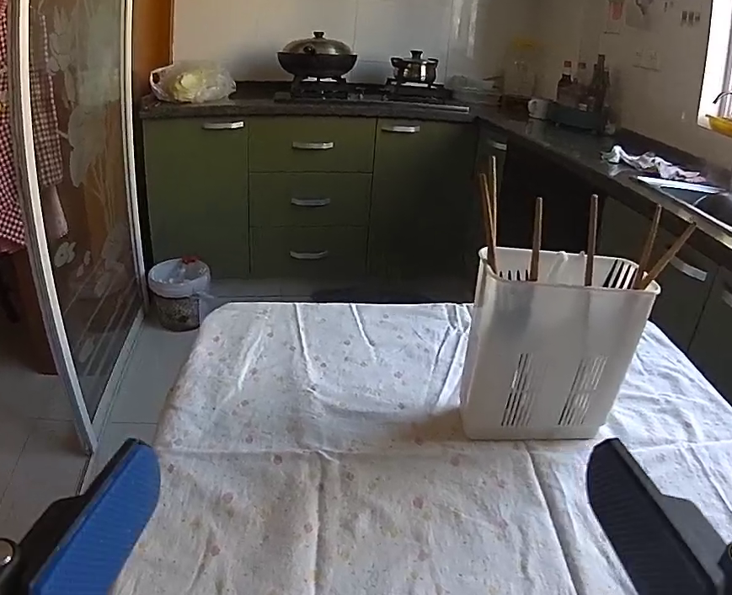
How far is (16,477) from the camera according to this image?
1.128 m

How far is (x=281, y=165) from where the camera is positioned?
1873mm

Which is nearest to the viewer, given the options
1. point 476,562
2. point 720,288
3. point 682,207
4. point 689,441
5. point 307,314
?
point 476,562

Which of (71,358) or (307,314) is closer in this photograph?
(307,314)

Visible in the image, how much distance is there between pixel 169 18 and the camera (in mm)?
1975

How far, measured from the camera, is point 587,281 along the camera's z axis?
360 mm

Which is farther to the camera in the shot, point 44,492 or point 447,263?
point 447,263

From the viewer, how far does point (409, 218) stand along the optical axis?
2063 mm

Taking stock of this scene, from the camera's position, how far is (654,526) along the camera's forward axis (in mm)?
74

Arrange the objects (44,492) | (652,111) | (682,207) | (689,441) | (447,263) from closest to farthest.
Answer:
(689,441) < (682,207) < (44,492) < (652,111) < (447,263)

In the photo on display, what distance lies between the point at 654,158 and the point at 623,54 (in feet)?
2.487

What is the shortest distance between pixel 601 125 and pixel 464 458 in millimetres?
1853

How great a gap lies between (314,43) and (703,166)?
4.869 ft

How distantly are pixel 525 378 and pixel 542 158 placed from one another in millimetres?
1195

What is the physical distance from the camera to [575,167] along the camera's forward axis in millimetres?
1230

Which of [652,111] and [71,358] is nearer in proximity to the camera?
[71,358]

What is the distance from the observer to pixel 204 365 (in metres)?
0.505

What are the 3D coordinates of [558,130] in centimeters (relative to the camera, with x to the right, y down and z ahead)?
(70.4, -61.6, 174.4)

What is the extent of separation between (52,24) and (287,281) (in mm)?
1390

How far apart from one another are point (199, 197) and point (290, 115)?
0.465 metres

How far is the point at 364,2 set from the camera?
210.3cm

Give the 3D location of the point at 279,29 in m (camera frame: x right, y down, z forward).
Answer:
(-0.395, -1.215, 2.102)

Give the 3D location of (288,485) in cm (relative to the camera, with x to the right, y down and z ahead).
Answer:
(-5.9, 14.4, 37.5)
